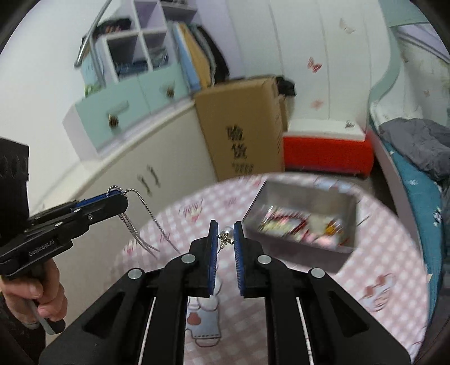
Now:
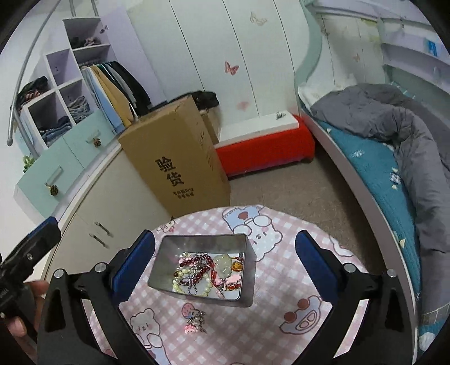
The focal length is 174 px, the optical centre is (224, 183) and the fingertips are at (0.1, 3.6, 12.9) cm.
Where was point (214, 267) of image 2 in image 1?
[306, 225]
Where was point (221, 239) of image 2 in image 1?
[320, 199]
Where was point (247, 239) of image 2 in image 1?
[352, 201]
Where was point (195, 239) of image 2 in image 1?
[294, 193]
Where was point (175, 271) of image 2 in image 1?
[261, 223]
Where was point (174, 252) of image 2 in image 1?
[268, 201]
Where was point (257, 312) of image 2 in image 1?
[342, 281]
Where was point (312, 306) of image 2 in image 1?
[387, 284]
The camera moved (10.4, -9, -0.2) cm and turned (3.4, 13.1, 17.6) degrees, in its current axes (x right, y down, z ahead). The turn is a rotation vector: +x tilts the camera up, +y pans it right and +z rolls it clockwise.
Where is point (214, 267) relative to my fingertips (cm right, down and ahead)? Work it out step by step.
In image 1: (306, 225)
Lens distortion: too large to triangulate
Depth ≈ 26.3 cm
Right of the camera ≈ -1.6 cm
Down from the camera ≈ 13.9 cm
From the fingertips = (right, down, depth) − fingertips = (-1.6, 13.9, 26.3) − (0.1, 3.6, 12.9) = (-1.7, 10.3, 13.4) cm
Between the fingers? no
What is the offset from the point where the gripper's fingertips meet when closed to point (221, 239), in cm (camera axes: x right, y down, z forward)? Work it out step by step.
In image 1: (320, 199)
Lens distortion: too large to triangulate
Depth ≈ 24.5 cm
Right of the camera ≈ -0.5 cm
Down from the camera ≈ 8.3 cm
From the fingertips = (right, down, depth) − fingertips = (-0.5, 8.3, 24.5) − (0.1, 3.6, 12.9) = (-0.6, 4.7, 11.6) cm
Between the fingers? no
